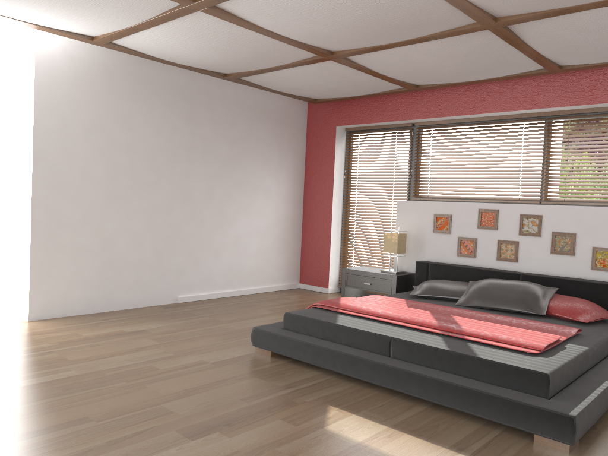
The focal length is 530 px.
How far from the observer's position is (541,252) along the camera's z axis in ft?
15.9

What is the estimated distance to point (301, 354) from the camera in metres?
3.51

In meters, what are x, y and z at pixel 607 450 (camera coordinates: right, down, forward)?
(1.43, 1.05, 2.48)

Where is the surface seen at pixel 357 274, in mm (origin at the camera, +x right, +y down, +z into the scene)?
(580, 503, 5682)

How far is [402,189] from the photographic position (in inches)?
242

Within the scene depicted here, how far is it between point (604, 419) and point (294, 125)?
485 centimetres

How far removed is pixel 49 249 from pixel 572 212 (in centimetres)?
459

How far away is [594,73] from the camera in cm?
464

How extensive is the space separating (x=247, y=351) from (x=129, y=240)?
1.96m

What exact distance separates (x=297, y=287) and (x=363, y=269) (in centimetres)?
144

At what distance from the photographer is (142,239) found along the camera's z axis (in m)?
5.23

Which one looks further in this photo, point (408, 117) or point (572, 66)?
point (408, 117)

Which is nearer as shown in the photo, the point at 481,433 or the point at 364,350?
the point at 481,433

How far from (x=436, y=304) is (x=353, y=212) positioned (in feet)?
8.01

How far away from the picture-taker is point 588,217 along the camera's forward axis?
4.57 m

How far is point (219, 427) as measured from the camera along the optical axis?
254 cm

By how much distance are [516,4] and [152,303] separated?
4145mm

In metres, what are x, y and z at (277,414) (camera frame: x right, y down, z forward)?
(-0.14, 0.97, 2.73)

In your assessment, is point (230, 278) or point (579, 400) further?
point (230, 278)

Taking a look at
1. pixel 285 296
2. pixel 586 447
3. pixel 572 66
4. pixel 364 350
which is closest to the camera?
pixel 586 447

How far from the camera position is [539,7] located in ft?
10.6

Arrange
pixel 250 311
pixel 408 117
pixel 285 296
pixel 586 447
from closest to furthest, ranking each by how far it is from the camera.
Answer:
pixel 586 447
pixel 250 311
pixel 408 117
pixel 285 296

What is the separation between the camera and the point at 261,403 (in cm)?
288
